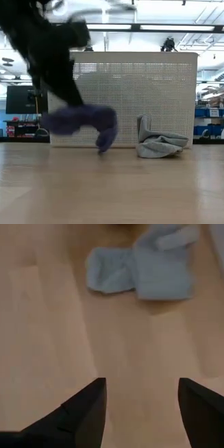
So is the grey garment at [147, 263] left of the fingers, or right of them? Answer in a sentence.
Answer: In this image, the grey garment at [147, 263] sits on the gripper's right.
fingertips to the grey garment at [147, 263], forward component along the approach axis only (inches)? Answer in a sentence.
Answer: The grey garment at [147, 263] lies ahead of the gripper tips, along the gripper axis, by 8.3 inches.
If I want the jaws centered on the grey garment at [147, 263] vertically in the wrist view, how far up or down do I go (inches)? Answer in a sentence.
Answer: On the wrist cam picture, the grey garment at [147, 263] is away from where the fingers aim, vertically, by 2.2 inches up.
